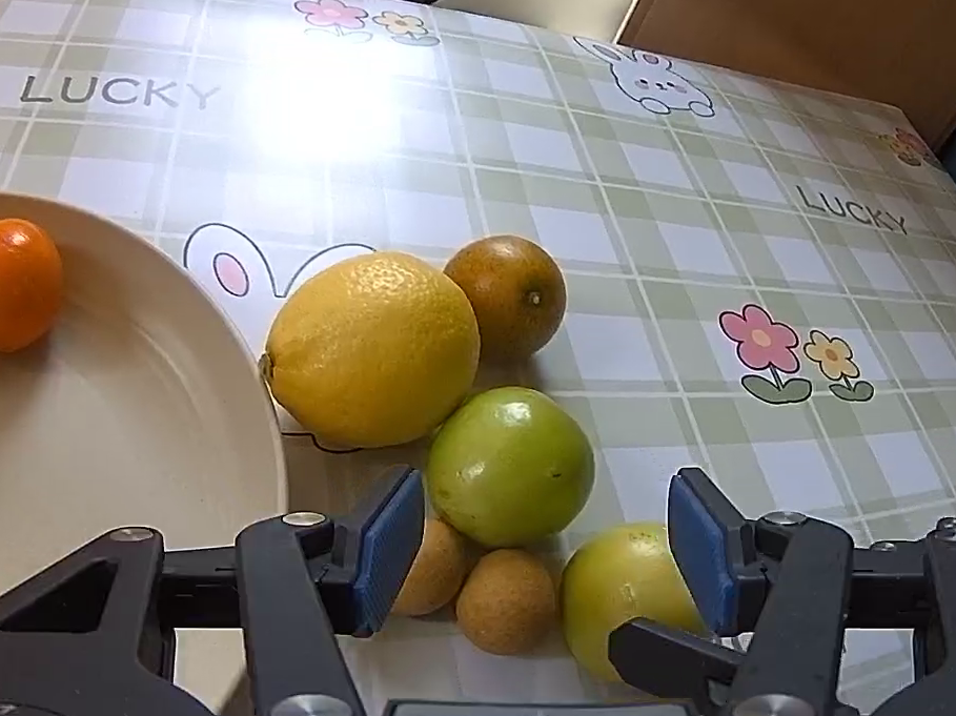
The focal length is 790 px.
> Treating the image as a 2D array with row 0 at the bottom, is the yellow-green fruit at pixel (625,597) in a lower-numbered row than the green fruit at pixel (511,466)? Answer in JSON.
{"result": "yes"}
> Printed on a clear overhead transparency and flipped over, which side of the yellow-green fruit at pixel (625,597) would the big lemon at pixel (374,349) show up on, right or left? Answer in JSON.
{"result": "right"}
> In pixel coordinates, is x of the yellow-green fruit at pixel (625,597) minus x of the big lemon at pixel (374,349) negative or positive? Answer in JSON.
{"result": "positive"}
